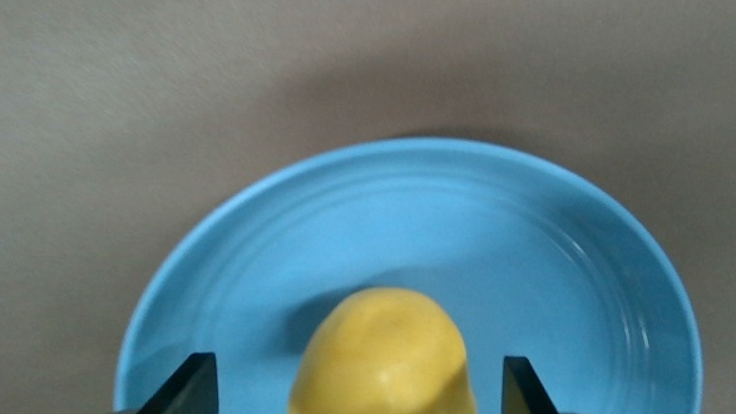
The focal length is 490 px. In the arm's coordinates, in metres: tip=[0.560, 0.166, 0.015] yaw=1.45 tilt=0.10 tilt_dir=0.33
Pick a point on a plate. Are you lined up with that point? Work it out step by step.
Plate: at (546, 272)
Going straight down, the gripper lands at: (364, 366)
Offset right in the image ≈ 0.066 m
Offset up in the image ≈ 0.026 m
Image right, in the arm's axes = (cos(yaw), sin(yaw)) = (cos(1.45), sin(1.45)) = (0.121, 0.993)
Image up, in the arm's axes = (-sin(yaw), cos(yaw)) = (-0.993, 0.121)
Move = offset right * image right + offset up * image up = 0.066 * (0.121, 0.993) + 0.026 * (-0.993, 0.121) = (-0.018, 0.069) m
Goal = tip + move = (0.560, 0.166) + (-0.018, 0.069) = (0.542, 0.235) m
Length of the move = sqrt((-0.018)^2 + 0.069^2) = 0.071 m
Lined up (within 0.02 m)? 0.071 >= 0.02, so no
